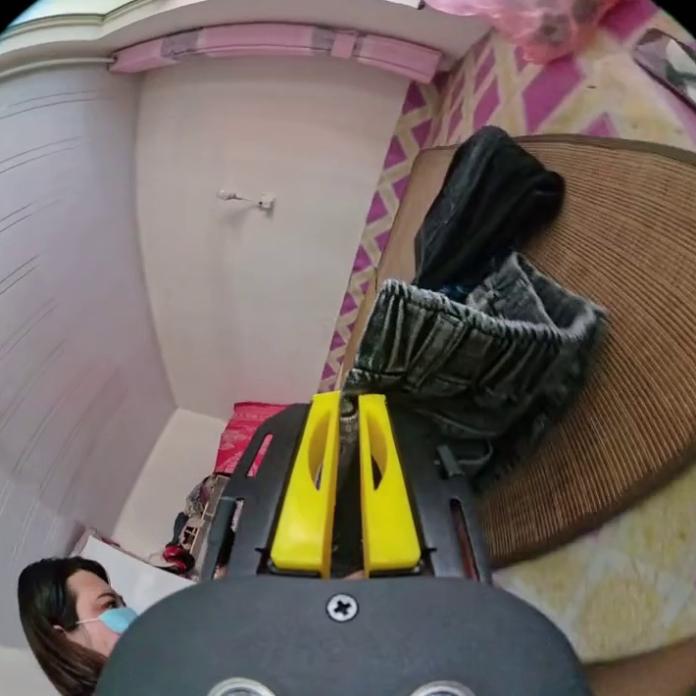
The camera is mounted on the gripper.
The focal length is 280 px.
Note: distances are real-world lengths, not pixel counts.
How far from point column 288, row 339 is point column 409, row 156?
About 203.1cm
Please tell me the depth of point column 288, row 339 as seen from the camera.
About 292.9cm
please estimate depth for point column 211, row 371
About 329.0cm
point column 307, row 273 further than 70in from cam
Yes
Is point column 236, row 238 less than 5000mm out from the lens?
Yes
